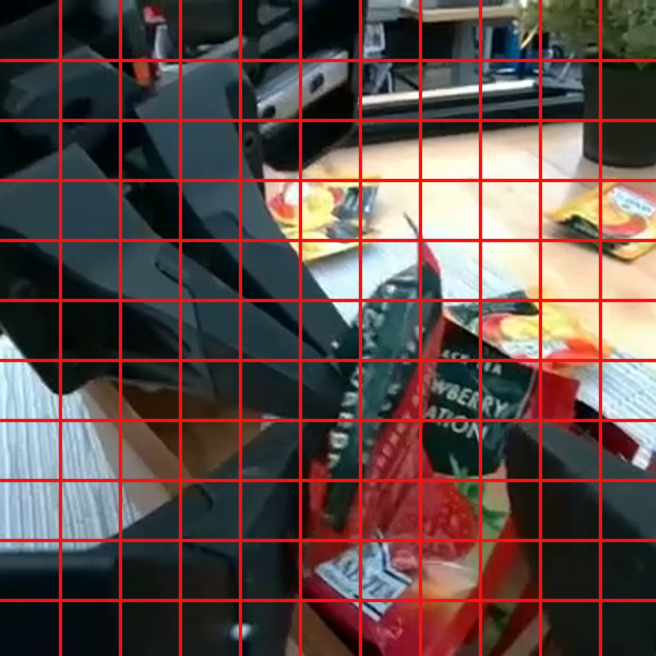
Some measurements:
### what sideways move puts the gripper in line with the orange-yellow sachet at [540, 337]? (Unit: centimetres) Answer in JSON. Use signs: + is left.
{"left_cm": -7.7}

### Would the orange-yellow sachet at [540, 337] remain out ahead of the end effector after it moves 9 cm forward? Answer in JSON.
{"value": true}

